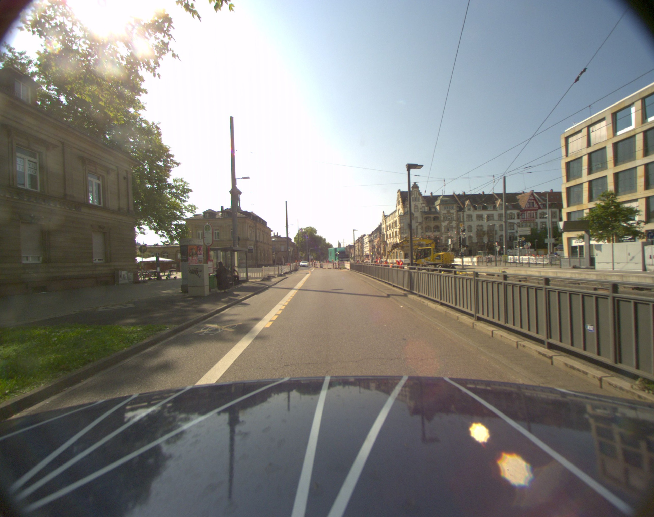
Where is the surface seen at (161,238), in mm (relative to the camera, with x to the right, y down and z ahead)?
(-19568, -2648, 26897)

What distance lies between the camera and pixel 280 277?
24452 mm

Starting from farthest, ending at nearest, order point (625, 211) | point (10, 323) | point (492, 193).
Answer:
point (492, 193) > point (625, 211) > point (10, 323)

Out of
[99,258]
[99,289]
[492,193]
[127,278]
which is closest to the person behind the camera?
[99,289]

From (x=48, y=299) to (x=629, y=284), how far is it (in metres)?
26.8

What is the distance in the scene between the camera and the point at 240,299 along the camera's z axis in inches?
410

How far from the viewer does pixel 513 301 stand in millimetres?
3461

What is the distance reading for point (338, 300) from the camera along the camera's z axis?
9.19m

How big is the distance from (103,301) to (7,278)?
17.7 feet

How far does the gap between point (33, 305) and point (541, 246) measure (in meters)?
95.2

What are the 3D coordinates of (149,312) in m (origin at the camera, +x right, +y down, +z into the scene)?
(-6.14, 1.76, 7.89)

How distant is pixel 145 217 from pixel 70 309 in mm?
18073

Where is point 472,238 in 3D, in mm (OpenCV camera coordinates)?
(46866, -7415, 74418)

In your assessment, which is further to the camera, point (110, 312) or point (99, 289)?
point (99, 289)

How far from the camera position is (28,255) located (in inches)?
471

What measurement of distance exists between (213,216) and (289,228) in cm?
1513

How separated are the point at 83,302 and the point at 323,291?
10.6m

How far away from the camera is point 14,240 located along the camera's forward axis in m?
11.2

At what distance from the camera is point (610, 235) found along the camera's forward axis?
23976 millimetres

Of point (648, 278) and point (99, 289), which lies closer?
point (648, 278)

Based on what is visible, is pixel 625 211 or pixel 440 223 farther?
pixel 440 223

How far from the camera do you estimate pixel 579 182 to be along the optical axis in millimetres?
32343

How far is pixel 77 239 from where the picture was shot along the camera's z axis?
14.1 m
